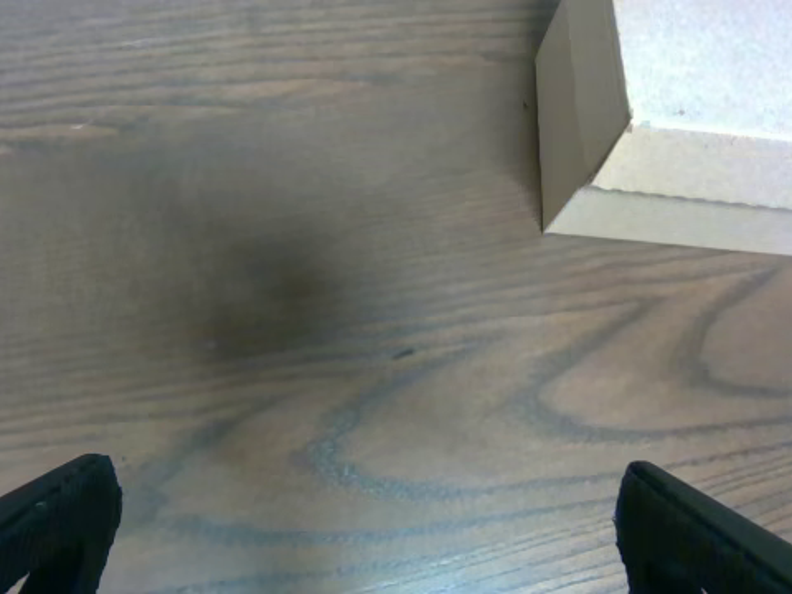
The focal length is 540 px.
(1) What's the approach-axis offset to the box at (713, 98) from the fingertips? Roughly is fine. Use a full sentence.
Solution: In the pointing direction, the distance still to close between the jaws and the box is 16 centimetres.
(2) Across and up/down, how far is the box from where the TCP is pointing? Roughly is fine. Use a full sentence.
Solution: To center the box on the tool axis, the gripper moves 15 centimetres right and 5 centimetres up.
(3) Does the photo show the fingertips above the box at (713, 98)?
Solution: No.
